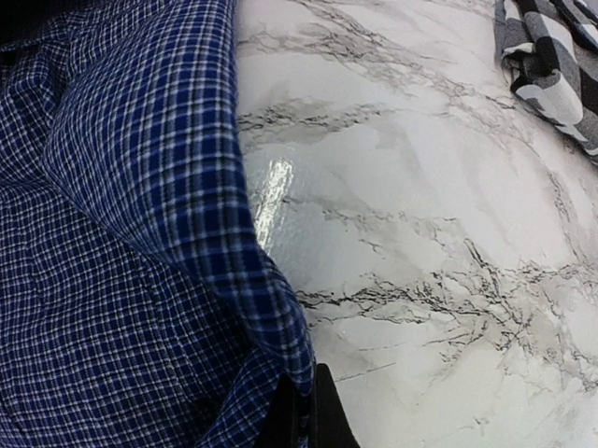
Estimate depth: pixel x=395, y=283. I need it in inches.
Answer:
About 6.2 inches
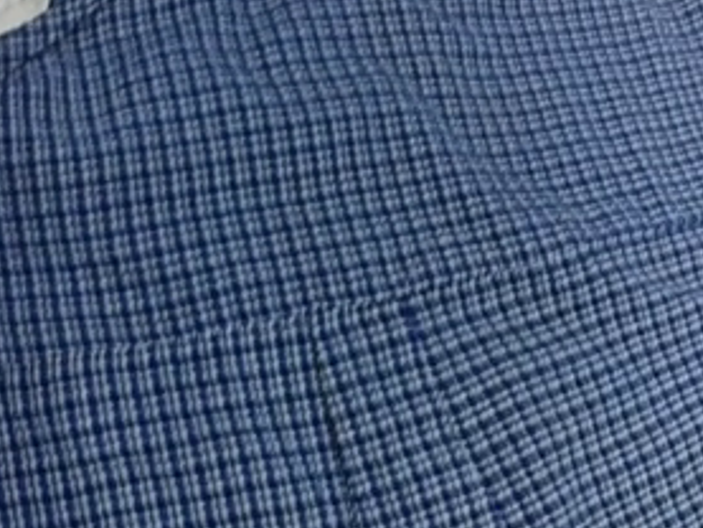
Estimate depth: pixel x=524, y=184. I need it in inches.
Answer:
About 13.1 inches
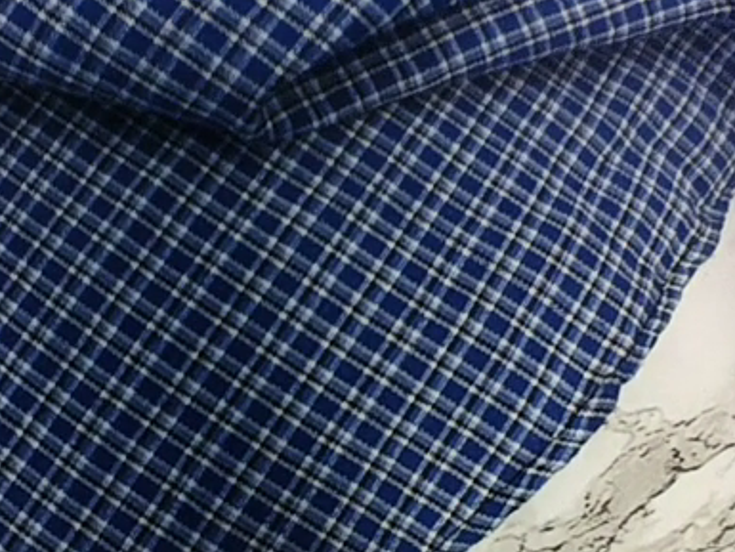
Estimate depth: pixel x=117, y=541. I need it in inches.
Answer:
About 3.8 inches
